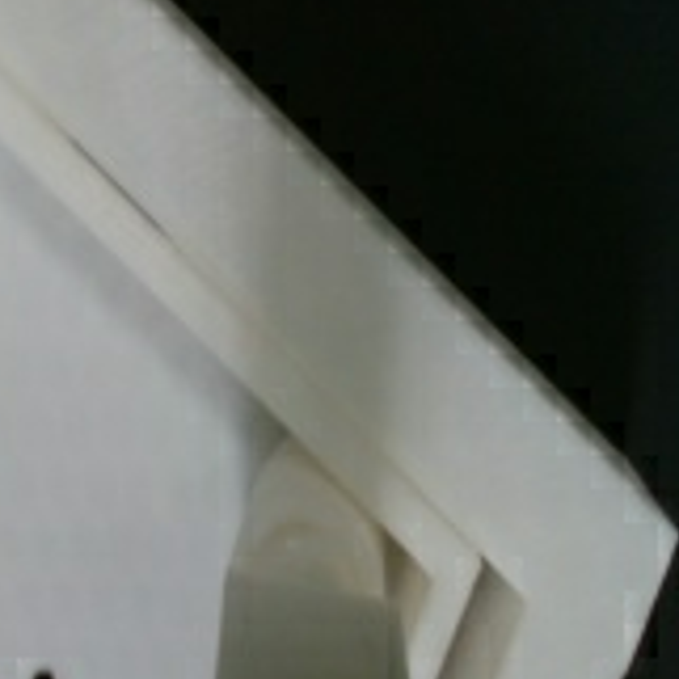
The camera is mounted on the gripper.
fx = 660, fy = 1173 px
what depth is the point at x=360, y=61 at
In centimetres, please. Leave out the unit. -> 14.4
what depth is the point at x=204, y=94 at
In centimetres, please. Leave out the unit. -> 12.1
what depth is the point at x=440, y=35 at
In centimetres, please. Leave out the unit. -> 14.3
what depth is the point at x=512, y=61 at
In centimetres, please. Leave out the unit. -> 14.3
